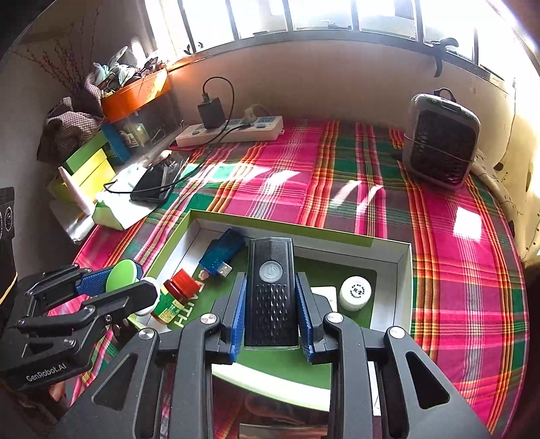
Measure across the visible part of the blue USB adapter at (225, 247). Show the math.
Physical size ≈ 5.5 cm
Edges: (209, 273), (236, 230)
Size in pixels = √((236 - 209)² + (273 - 230)²) = 51 px
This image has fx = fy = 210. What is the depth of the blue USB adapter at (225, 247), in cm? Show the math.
Depth = focal length · physical size / size in pixels = 210 · 5.5 / 51 = 22.6 cm
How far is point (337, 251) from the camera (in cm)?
19.8
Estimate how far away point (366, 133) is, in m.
0.362
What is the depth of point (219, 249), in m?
0.215
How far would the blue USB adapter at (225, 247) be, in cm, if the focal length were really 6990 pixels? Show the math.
Depth = focal length · physical size / size in pixels = 6990 · 5.5 / 51 = 753.8 cm
